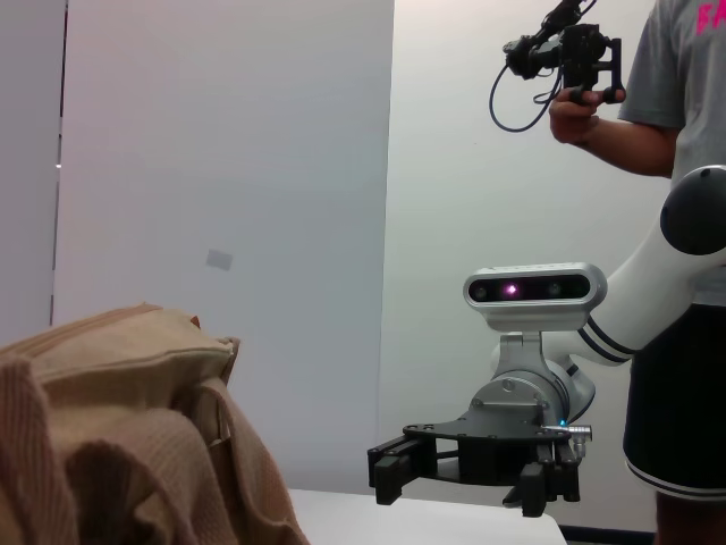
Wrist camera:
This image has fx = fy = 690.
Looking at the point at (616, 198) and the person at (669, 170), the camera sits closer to the person at (669, 170).
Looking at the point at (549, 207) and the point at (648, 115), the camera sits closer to the point at (648, 115).
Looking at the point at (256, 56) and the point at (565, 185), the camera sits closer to the point at (256, 56).
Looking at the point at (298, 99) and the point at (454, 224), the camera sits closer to the point at (298, 99).
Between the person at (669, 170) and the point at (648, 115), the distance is 0.11 m.
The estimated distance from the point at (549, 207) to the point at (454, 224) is 0.32 m.
